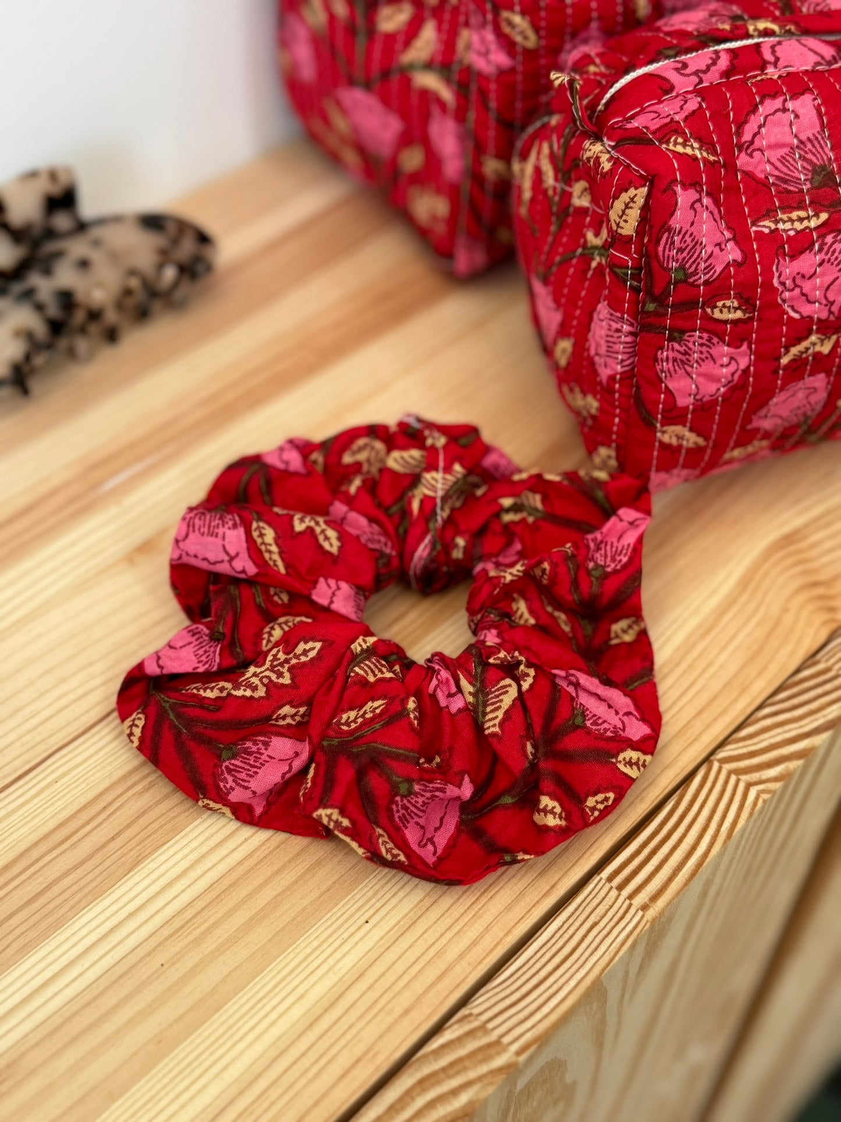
> If I'm looking through this camera, how far away is the scrunchie at pixel (360, 691)? Roughly is fine.
The depth of the scrunchie at pixel (360, 691) is 0.35 m.
> How far away from the viewer does the spot at pixel (762, 70) sit? Roughly is fine.
The spot at pixel (762, 70) appears at a camera distance of 0.37 m.
> Range to the spot at pixel (680, 545)? Roughly is fine.
From the lens, the spot at pixel (680, 545) is about 0.41 m away.
